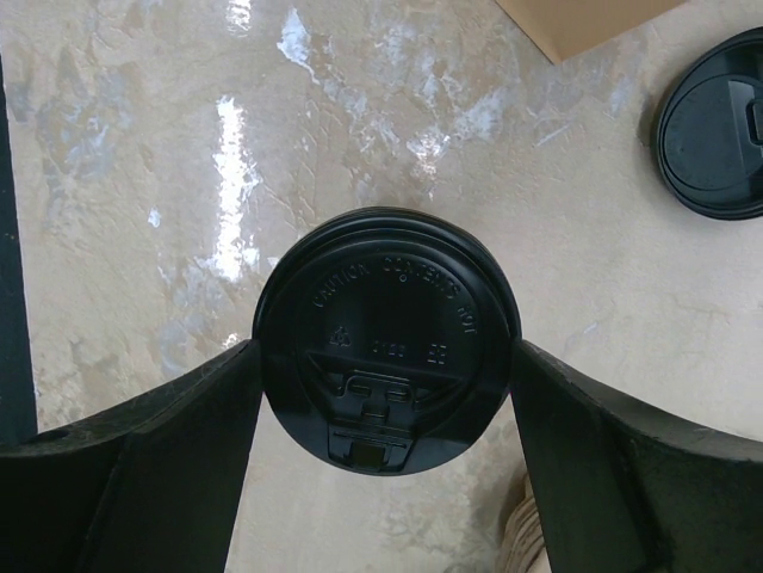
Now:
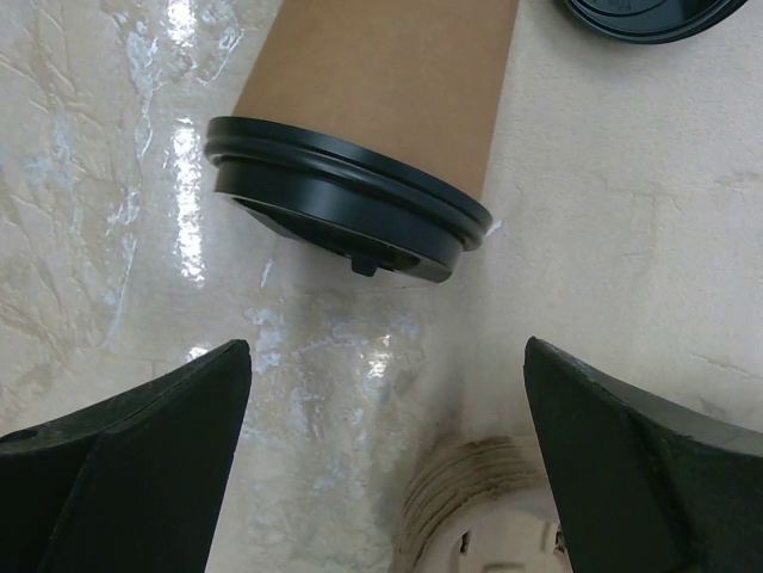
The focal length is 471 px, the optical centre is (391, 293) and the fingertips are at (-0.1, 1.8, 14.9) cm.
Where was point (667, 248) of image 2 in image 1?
[715, 350]
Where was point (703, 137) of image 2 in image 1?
[753, 275]
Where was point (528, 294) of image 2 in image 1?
[609, 374]
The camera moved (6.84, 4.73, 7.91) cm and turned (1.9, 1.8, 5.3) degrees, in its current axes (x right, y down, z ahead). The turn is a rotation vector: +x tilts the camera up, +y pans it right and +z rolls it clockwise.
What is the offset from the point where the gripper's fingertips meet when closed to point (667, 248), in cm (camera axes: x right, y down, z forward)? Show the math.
Match in image 1: (715, 350)
Lens distortion: small
Corrected for the turn = (715, 350) rotated by (-1.9, -1.8, -5.3) degrees = (699, 335)
Parallax in y = 335 − 248 = 87 px
Pixels from centre = 335 − 293 = 42 px
Depth = (focal length × move down − pixels from centre × move ahead) ÷ parallax = (471 × 4.73 − 42 × 7.91) ÷ 87 = (2227.83 − 332.22) ÷ 87 = 1895.61 ÷ 87 = 21.8 cm
Right of the camera = (x − centre x) × depth ÷ focal length = (667 − 391) × 21.8 ÷ 471 = 12.8 cm
Down from the camera = (y − centre y) × depth ÷ focal length = (248 − 293) × 21.8 ÷ 471 = -2.1 cm
Offset = (right, down, depth) − fingertips = (12.8, -2.1, 21.8) − (-0.1, 1.8, 14.9) = (12.9, -3.9, 6.9) cm
Between the fingers? no
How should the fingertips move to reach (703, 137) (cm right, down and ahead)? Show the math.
Match in image 1: (753, 275)
Lens distortion: small
Corrected for the turn = (753, 275) rotated by (-1.9, -1.8, -5.3) degrees = (727, 259)
Parallax in y = 259 − 137 = 122 px
Pixels from centre = 259 − 293 = -34 px
Depth = (focal length × move down − pixels from centre × move ahead) ÷ parallax = (471 × 4.73 − (-34) × 7.91) ÷ 122 = (2227.83 − (-268.94)) ÷ 122 = 2496.77 ÷ 122 = 20.5 cm
Right of the camera ≈ 13.8 cm
Down from the camera ≈ -6.9 cm
Offset = (right, down, depth) − fingertips = (13.8, -6.9, 20.5) − (-0.1, 1.8, 14.9) = (13.9, -8.7, 5.6) cm
Between the fingers? no
